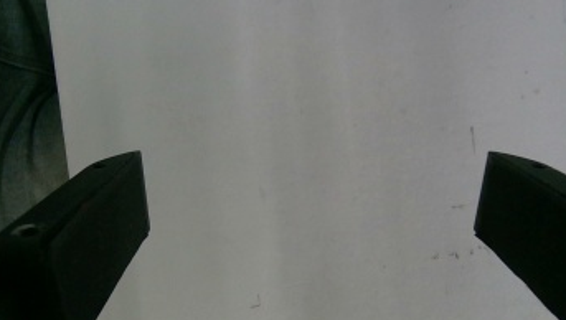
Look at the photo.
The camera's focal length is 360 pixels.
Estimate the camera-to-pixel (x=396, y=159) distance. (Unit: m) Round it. 0.21
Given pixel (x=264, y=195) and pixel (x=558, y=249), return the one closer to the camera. pixel (x=558, y=249)
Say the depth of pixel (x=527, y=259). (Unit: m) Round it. 0.08
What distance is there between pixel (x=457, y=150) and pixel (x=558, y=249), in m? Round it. 0.14
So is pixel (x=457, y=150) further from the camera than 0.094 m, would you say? yes
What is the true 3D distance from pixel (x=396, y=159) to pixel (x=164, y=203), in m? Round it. 0.14
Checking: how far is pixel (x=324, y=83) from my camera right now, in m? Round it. 0.20
